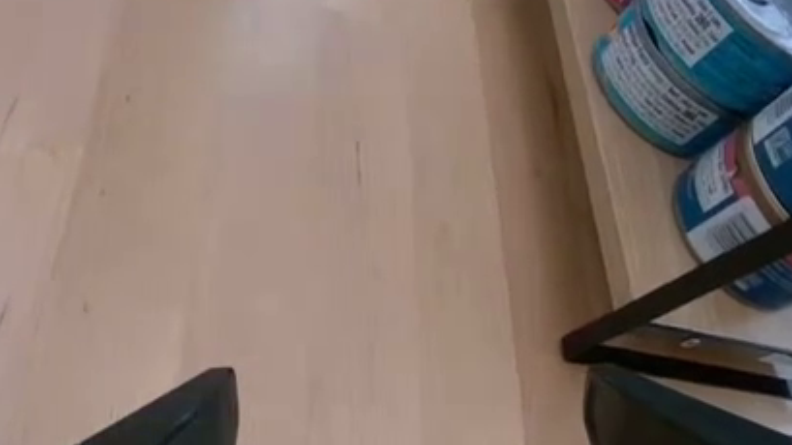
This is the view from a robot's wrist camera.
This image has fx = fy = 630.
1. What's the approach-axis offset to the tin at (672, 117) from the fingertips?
About 0.200 meters.
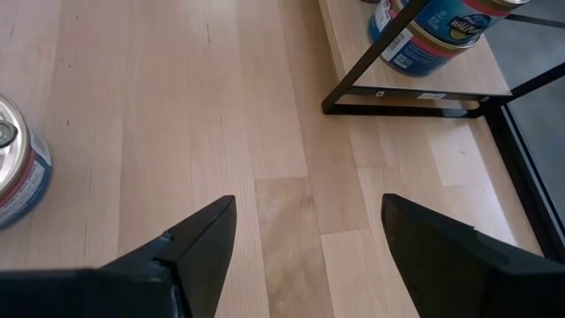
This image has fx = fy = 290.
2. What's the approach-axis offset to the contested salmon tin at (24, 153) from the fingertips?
About 0.045 meters.
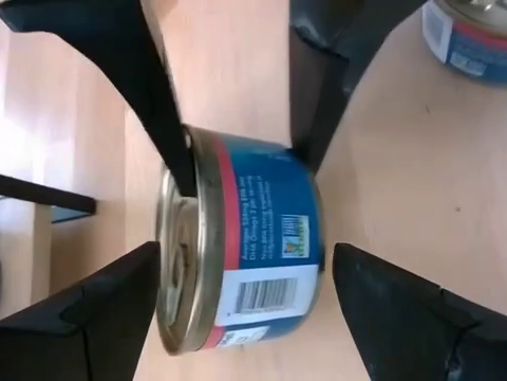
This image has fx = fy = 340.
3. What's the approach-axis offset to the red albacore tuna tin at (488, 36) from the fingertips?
About 0.029 meters.
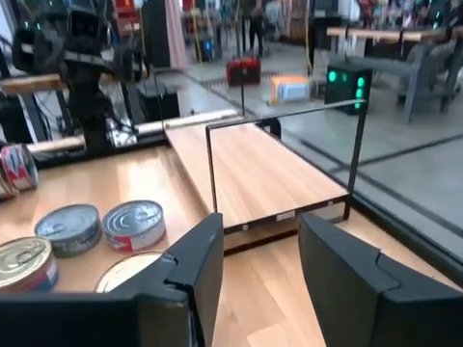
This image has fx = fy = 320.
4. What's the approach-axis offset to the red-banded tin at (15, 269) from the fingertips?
About 0.193 meters.
